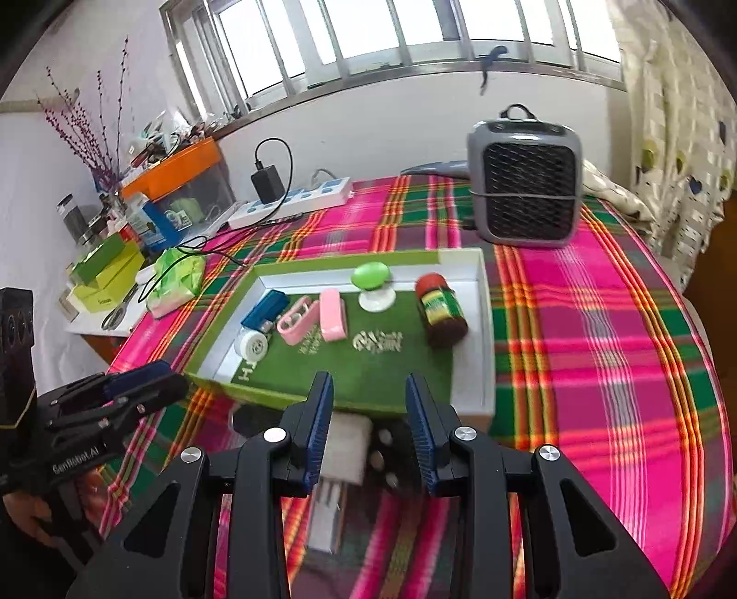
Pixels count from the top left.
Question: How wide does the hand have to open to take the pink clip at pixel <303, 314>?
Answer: The real-world width of the pink clip at pixel <303, 314> is close to 2.6 centimetres.

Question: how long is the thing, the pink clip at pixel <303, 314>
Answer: Lengthwise, the pink clip at pixel <303, 314> comes in at around 4.6 centimetres.

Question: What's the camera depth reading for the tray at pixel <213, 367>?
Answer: The z-distance from the camera to the tray at pixel <213, 367> is 24.0 centimetres.

